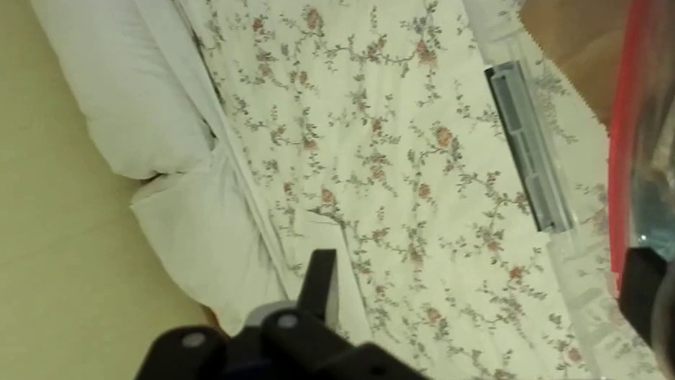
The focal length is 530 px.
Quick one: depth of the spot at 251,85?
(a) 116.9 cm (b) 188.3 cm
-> a
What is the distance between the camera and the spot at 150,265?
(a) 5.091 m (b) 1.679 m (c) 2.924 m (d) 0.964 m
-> b
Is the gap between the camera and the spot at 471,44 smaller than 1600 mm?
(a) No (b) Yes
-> b
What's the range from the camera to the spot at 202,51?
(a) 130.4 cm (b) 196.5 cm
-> a
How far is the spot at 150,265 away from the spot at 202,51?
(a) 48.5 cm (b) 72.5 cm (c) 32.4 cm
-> b
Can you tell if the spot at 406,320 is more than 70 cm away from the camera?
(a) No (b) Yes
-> b
